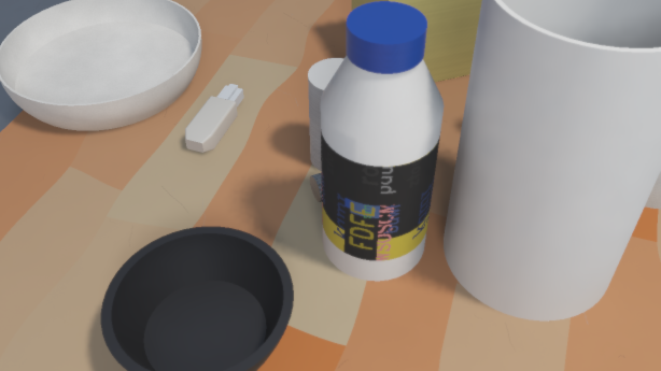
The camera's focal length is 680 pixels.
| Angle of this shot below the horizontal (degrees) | 46 |
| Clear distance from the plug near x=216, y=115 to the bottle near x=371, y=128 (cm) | 8.3 |
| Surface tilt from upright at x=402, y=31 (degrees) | 90 |
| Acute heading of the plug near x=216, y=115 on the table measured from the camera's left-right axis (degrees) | 71 |
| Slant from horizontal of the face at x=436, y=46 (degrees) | 90 |
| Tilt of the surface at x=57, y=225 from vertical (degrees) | 90 |
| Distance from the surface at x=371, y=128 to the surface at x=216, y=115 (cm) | 15.4 |
